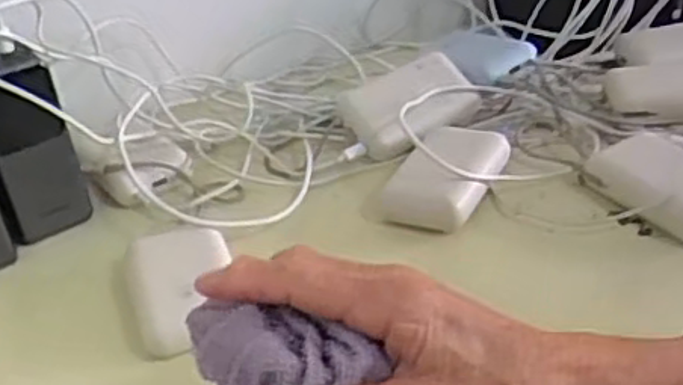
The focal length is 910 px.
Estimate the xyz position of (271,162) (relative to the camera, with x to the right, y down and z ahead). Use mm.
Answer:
(-54, -23, 701)

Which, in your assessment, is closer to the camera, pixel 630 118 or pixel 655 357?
pixel 655 357

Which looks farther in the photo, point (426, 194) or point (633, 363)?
point (426, 194)

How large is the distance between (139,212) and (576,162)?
0.32 metres

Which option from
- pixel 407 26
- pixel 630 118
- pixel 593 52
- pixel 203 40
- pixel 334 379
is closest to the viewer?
pixel 334 379

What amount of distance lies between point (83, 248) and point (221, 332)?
30.9cm

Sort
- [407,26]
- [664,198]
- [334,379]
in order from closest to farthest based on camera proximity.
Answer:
1. [334,379]
2. [664,198]
3. [407,26]

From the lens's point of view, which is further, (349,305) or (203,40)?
(203,40)

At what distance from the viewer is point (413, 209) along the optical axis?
24.27 inches

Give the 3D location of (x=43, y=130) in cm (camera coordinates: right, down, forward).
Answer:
(-20.0, -4.2, 61.6)

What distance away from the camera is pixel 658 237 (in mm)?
574

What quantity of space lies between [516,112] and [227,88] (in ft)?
0.77

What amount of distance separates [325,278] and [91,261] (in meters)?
0.31

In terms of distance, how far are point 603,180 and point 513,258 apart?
0.10 m

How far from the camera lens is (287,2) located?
1.05 m

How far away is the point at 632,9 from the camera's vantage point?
0.77 m

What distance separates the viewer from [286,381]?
344 millimetres

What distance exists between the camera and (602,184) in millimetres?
611

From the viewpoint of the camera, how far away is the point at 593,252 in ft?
1.87

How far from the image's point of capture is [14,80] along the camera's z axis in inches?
23.61

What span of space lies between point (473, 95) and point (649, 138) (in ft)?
0.45

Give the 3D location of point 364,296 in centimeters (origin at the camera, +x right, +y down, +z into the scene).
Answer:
(0.9, 4.0, 35.2)

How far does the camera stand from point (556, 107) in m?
0.70
